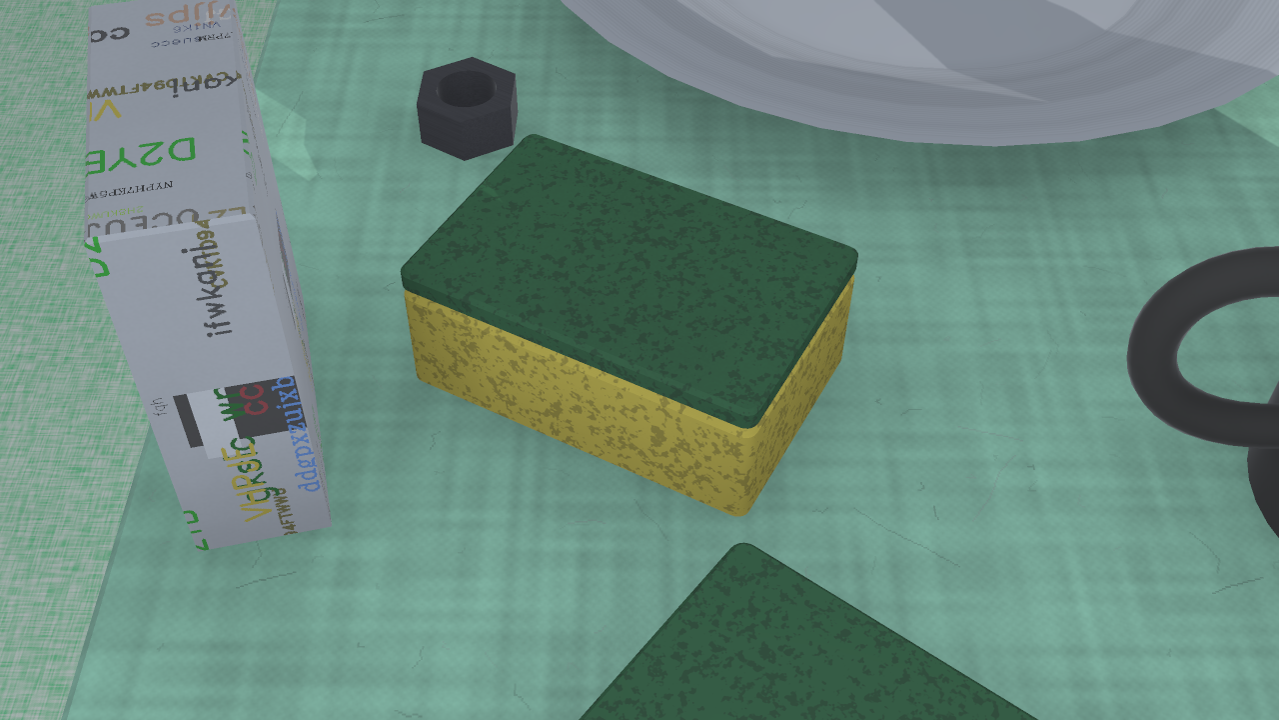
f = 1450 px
Check whether the distance from the camera to the nut at 468,123 is below 30 inches. Answer yes or no. Answer: Yes
Work out how far the surface at 457,297 is from the camera's viewpoint. Use inches. Answer: ~12.3 inches
What's the depth to the box at 201,267 (inches)? Answer: ~10.0 inches
So how far away from us is the sponge at 632,318 in this picture (inches)? Answer: ~12.1 inches
I'm wondering how far the surface at 1141,547 is from the sponge at 632,318. Use inches. Answer: ~4.8 inches
